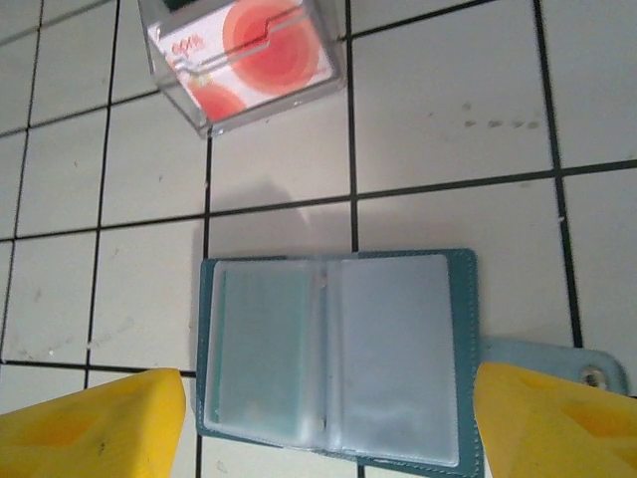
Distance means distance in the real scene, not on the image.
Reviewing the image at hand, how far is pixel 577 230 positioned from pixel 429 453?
12.3 centimetres

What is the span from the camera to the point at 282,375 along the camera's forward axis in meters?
0.211

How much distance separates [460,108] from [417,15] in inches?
2.51

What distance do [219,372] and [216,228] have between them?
0.290ft

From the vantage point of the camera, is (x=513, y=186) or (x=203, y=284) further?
(x=203, y=284)

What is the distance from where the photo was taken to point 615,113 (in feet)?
0.581

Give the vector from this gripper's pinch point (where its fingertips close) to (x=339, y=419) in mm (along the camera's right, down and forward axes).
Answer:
(9, 56, 108)

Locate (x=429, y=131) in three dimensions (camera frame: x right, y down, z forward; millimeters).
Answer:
(59, -59, 208)

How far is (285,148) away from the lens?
0.241 metres

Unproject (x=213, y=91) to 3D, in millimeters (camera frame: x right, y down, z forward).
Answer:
(-63, -91, 234)

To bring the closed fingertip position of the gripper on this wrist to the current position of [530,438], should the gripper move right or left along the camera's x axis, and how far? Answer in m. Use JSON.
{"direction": "right", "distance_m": 0.036}

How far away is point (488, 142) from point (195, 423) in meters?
0.228

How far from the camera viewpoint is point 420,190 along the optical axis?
206 millimetres

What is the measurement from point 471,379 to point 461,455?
0.034m

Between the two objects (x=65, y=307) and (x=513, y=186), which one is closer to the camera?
(x=513, y=186)

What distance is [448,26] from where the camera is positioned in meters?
0.213

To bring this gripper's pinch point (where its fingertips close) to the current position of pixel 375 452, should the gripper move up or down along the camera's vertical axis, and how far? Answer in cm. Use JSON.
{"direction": "down", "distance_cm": 6.8}

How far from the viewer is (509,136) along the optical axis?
19.3 centimetres

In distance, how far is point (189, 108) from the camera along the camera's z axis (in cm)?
24.6

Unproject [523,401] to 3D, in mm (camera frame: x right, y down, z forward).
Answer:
(38, 29, 72)

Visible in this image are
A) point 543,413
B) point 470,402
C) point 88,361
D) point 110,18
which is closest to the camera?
point 543,413

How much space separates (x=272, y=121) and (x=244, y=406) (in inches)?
6.71

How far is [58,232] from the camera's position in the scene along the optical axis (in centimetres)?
31.0

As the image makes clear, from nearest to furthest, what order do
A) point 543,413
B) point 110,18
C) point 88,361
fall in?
point 543,413 → point 88,361 → point 110,18

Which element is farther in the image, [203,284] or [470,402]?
[203,284]

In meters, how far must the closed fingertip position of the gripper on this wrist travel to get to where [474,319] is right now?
0.112

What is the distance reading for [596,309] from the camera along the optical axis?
169 mm
